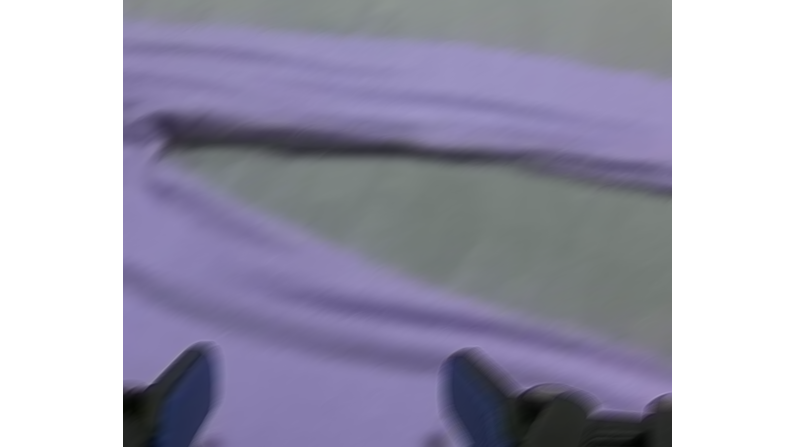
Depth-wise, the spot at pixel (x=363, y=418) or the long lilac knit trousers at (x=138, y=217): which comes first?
the spot at pixel (x=363, y=418)
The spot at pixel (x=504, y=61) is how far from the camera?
35.0 cm
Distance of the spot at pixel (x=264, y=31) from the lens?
37.9 cm
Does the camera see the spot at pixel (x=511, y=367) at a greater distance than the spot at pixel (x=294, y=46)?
no
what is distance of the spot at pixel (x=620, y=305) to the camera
21.9 cm
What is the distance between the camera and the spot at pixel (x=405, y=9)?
41.0 cm
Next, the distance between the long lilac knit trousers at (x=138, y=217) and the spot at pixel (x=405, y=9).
25.4 cm
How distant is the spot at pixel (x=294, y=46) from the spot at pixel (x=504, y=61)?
13.2 cm
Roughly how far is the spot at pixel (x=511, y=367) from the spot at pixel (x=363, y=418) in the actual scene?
5.4 cm
